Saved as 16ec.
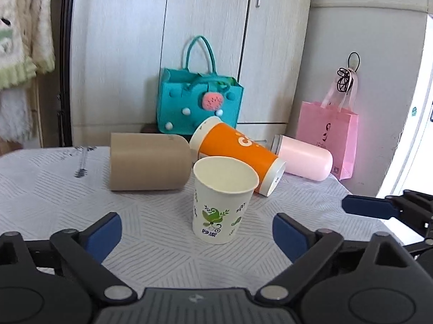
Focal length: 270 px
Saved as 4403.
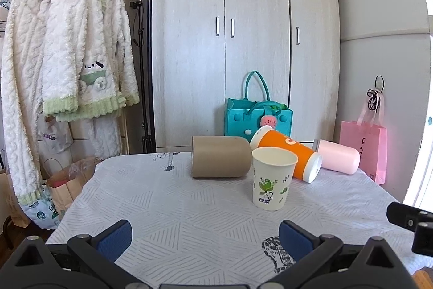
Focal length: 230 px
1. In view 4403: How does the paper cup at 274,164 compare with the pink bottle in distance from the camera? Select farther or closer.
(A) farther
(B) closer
B
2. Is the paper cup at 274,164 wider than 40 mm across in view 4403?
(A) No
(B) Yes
B
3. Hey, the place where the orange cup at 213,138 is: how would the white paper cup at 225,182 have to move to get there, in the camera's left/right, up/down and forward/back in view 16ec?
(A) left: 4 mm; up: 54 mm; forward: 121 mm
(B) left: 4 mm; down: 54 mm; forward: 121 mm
A
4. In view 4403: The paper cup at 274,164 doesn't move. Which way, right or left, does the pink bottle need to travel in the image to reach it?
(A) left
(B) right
A
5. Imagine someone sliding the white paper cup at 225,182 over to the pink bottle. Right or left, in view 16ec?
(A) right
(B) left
A
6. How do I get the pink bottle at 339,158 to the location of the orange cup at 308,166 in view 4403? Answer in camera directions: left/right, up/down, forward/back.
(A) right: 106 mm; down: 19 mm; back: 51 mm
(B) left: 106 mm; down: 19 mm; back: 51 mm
B
